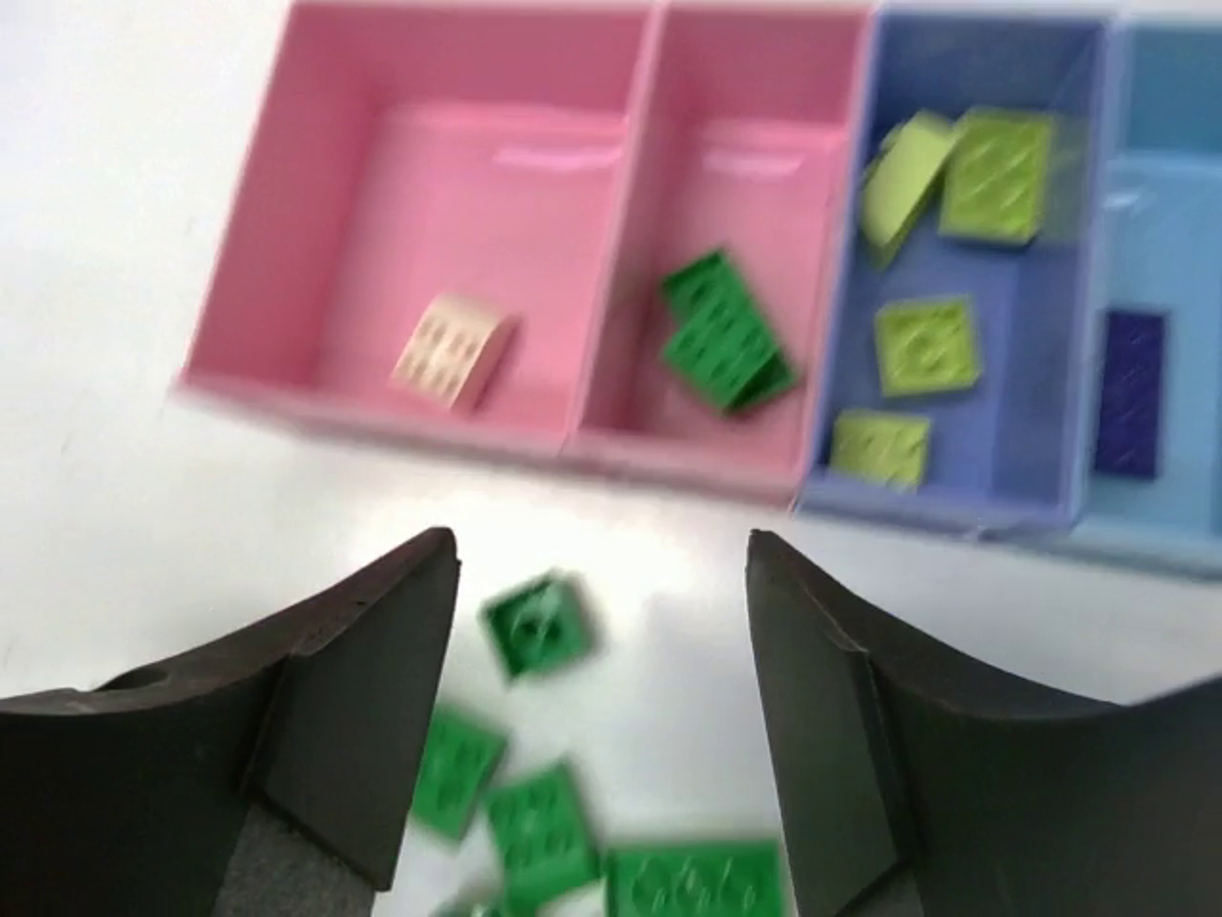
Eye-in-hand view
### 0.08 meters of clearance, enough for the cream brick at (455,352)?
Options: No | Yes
Yes

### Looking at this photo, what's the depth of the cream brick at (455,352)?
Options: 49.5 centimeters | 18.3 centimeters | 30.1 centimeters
30.1 centimeters

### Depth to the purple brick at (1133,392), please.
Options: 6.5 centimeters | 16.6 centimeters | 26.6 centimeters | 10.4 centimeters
26.6 centimeters

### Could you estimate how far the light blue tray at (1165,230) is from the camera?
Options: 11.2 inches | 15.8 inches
11.2 inches

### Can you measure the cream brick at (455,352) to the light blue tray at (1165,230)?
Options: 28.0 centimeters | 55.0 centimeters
28.0 centimeters

